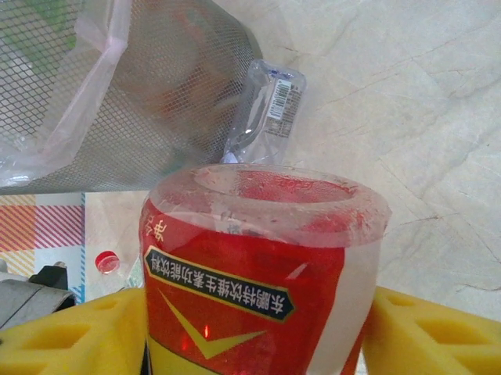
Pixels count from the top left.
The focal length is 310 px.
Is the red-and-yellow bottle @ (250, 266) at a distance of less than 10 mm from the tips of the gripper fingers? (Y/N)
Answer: N
